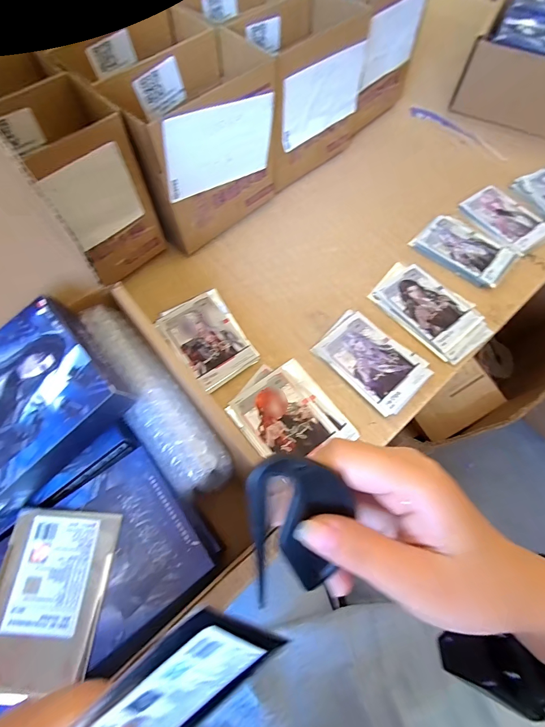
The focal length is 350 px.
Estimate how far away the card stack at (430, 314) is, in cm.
39.5
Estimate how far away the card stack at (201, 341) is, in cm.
37.4
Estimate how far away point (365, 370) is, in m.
0.365
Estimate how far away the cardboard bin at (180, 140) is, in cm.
38.5
